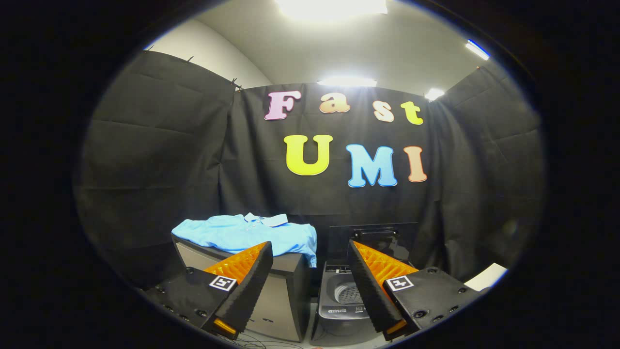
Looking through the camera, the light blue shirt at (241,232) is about 35.7 centimetres away.
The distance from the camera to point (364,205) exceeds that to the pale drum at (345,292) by 47.7 centimetres.
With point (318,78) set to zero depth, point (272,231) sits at -161.4 centimetres.
